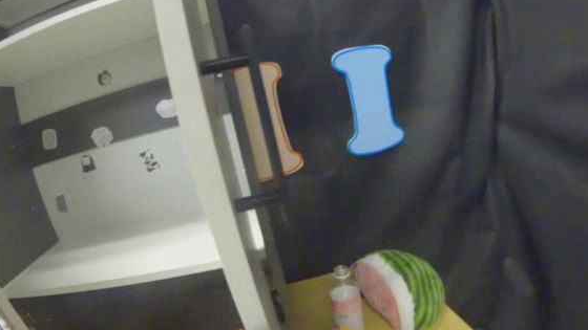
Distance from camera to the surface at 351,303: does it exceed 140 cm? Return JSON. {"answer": false}
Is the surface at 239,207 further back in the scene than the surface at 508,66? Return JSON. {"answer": false}
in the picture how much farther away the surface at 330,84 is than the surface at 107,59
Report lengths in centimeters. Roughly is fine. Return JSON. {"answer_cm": 16}
